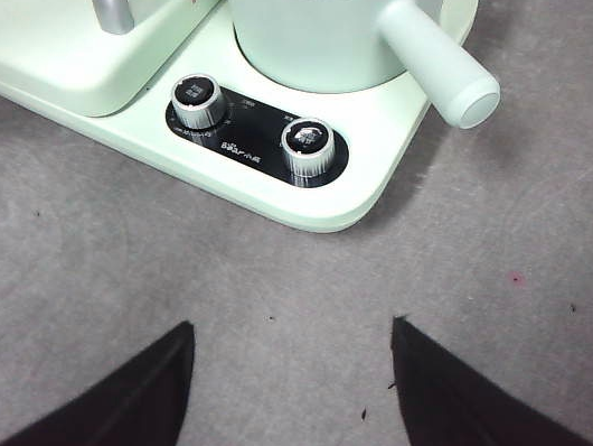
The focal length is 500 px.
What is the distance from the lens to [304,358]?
318 mm

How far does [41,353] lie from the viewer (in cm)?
33.2

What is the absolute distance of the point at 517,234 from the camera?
34.9 cm

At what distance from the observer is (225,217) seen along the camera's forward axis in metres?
0.372

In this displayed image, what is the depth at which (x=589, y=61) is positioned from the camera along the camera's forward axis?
0.419 metres

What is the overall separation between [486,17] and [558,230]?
216 mm

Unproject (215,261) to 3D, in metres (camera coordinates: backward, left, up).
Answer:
(-0.355, 0.057, -0.027)

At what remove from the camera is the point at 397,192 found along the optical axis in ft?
1.223

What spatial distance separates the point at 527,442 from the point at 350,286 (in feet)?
0.877

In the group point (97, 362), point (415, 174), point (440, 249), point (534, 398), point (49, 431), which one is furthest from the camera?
point (415, 174)

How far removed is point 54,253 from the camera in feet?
1.204

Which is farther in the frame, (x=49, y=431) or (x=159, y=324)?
(x=159, y=324)

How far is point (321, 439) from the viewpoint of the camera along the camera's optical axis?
295 mm

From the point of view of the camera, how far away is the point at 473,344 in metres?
0.316

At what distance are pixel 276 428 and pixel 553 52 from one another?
1.216 ft

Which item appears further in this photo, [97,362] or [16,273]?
[16,273]

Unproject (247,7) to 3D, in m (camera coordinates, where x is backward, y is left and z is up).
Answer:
(-0.320, 0.031, 0.137)

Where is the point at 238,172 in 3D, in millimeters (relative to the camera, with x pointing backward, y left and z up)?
(-323, 37, 33)

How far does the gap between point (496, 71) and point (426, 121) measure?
0.080 m

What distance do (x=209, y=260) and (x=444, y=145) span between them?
198 mm

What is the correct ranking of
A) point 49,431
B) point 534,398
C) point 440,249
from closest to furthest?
point 49,431 < point 534,398 < point 440,249

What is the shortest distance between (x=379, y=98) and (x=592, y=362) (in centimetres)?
21.1

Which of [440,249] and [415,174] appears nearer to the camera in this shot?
[440,249]
